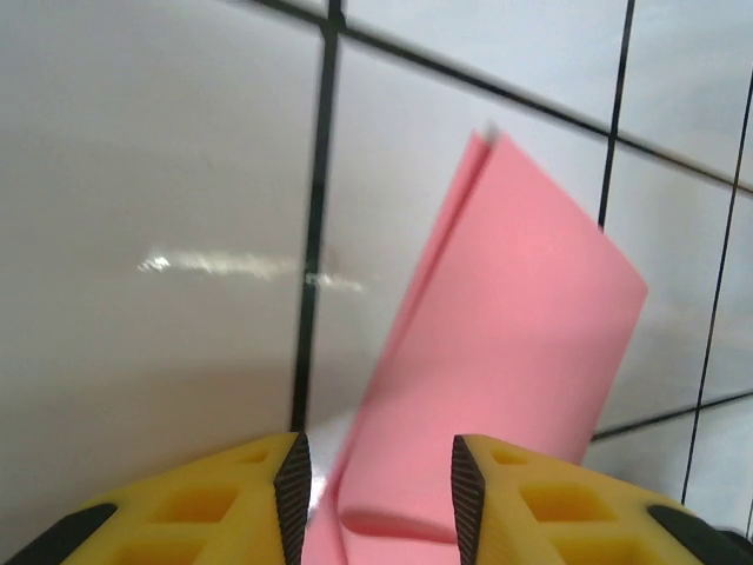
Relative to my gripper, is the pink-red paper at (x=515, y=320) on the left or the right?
The pink-red paper at (x=515, y=320)? right.

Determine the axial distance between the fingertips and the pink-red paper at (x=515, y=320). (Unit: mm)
Estimated 43 mm.

